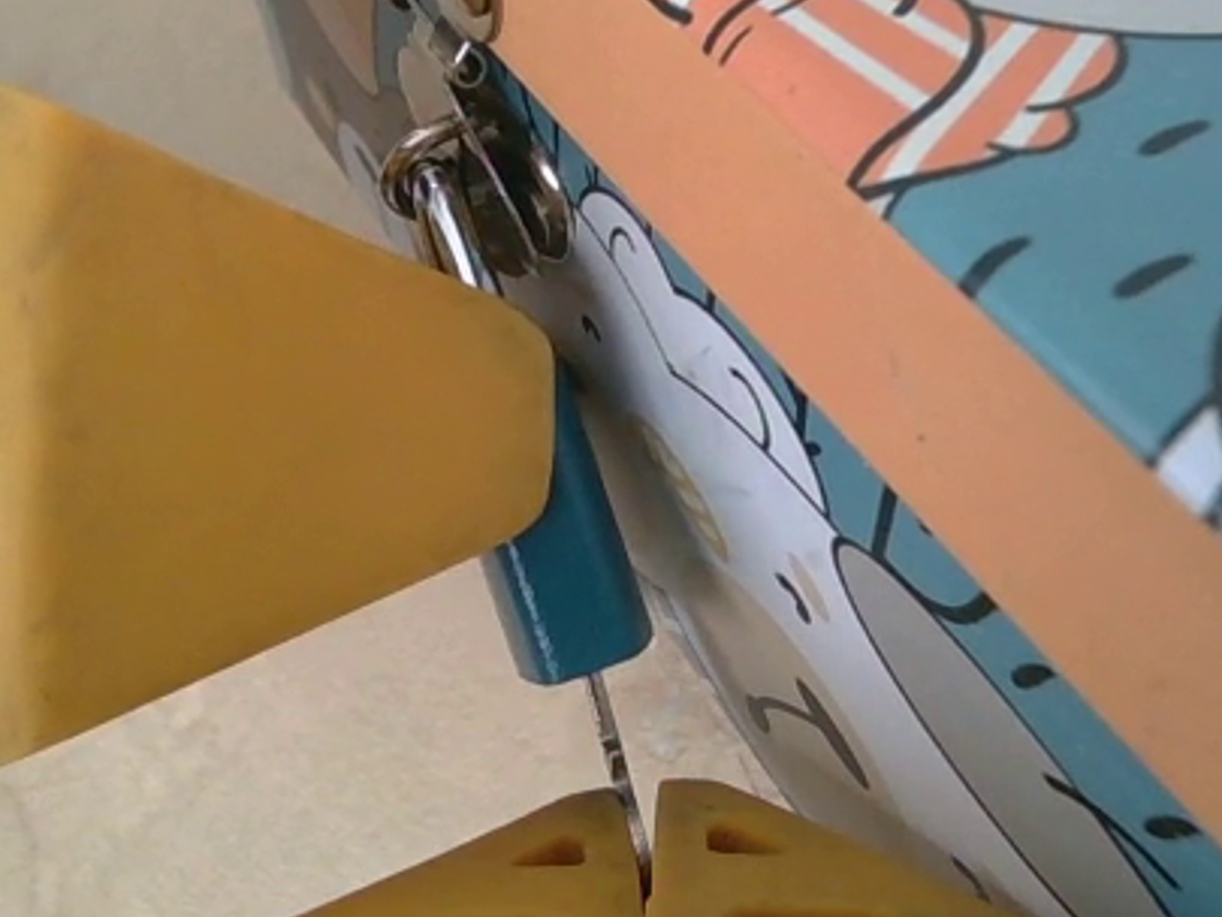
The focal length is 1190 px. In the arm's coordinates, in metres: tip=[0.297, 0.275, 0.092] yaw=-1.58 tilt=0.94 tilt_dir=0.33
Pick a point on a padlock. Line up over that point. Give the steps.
Padlock: pixel (574, 571)
Spot straight below the gripper: (892, 870)
Offset right in the image ≈ 0.002 m
Offset up in the image ≈ 0.017 m
Image right, in the arm's axes = (cos(yaw), sin(yaw)) = (cos(-1.58), sin(-1.58)) = (-0.009, -1.000)
Image up, in the arm's axes = (-sin(yaw), cos(yaw)) = (1.000, -0.009)
Move = offset right × image right + offset up × image up = 0.002 × (-0.009, -1.000) + 0.017 × (1.000, -0.009) = (0.017, -0.002) m
Goal = tip + move = (0.297, 0.275) + (0.017, -0.002) = (0.314, 0.273) m
Distance to move = √(0.017² + (-0.002)²) = 0.017 m
Already lined up (within 0.02 m)? 0.017 < 0.02, so yes
